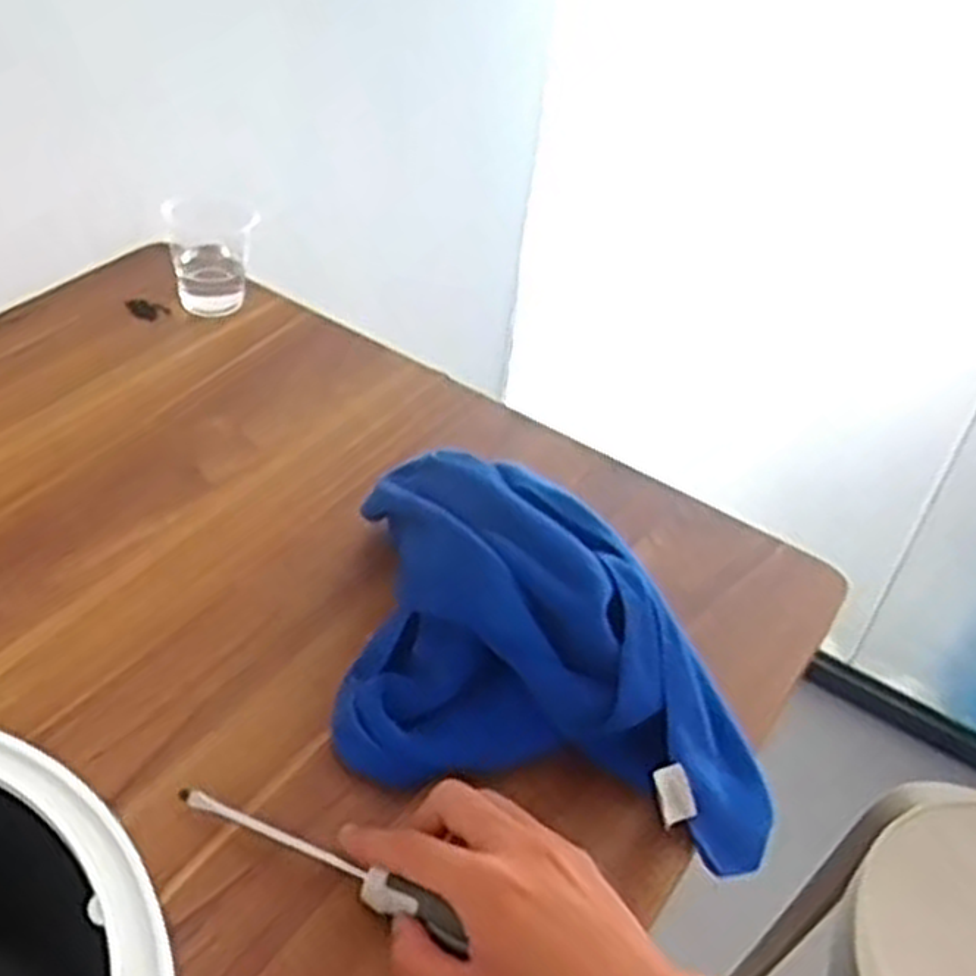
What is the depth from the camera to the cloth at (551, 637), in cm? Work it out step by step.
Edges: (336, 695), (773, 812)
Real span parallel to the image plane ~ 22.8 cm
Span in the image = sqrt((773 - 336)**2 + (812 - 695)**2) = 452 px
Focal length ~ 1100 px
Distance from the camera = focal length * real span / span in the image = 1100 * 22.8 / 452 = 55.5 cm
